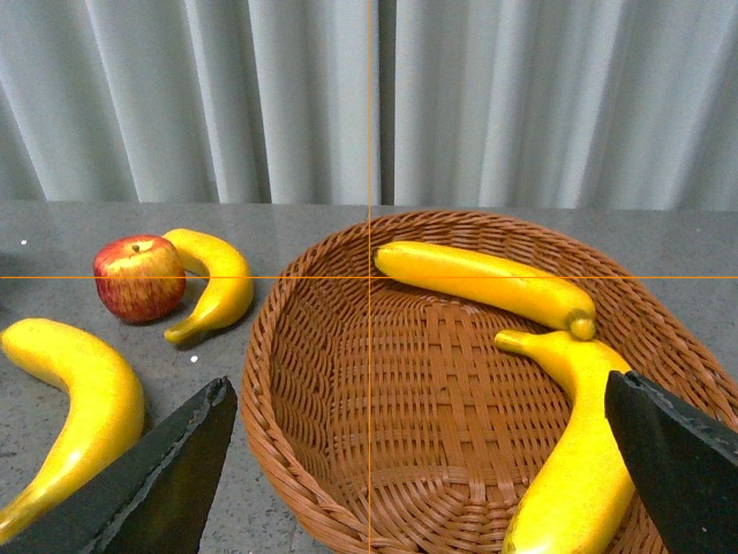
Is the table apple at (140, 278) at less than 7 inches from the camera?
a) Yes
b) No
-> b
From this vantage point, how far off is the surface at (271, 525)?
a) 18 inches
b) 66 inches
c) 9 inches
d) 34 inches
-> c
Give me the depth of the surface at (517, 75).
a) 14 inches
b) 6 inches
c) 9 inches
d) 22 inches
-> d
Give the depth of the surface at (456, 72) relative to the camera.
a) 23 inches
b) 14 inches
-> a
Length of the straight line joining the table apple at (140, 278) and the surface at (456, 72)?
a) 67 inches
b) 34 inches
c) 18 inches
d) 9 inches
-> c
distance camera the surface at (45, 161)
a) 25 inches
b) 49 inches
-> a
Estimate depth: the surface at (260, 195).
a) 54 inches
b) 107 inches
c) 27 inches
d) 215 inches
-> c
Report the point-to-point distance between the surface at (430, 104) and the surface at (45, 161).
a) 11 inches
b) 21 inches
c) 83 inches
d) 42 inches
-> b
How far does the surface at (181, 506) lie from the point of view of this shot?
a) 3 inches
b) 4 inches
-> a
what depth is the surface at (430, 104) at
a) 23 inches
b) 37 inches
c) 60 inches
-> a
